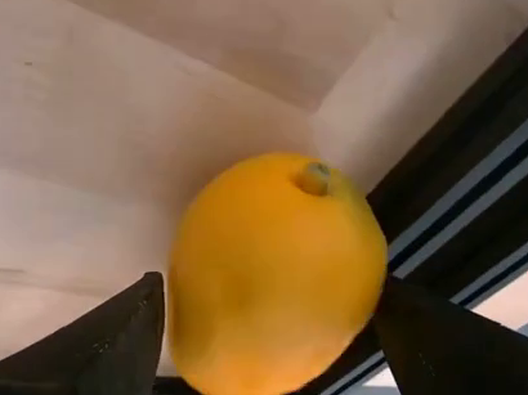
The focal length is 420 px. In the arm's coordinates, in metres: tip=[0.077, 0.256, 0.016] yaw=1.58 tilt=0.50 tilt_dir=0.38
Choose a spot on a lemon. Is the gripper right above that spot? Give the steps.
Lemon: pixel (276, 279)
Spot straight below the gripper: (274, 290)
Offset right in the image ≈ -0.004 m
Offset up in the image ≈ 0.018 m
Image right, in the arm's axes = (cos(yaw), sin(yaw)) = (cos(1.58), sin(1.58)) = (-0.009, 1.000)
Image up, in the arm's axes = (-sin(yaw), cos(yaw)) = (-1.000, -0.009)
Move = offset right × image right + offset up × image up = -0.004 × (-0.009, 1.000) + 0.018 × (-1.000, -0.009) = (-0.018, -0.004) m
Target = tip + move = (0.077, 0.256) + (-0.018, -0.004) = (0.059, 0.252) m
Distance to move = √((-0.018)² + (-0.004)²) = 0.018 m
Lined up (within 0.02 m)? 0.018 < 0.02, so yes
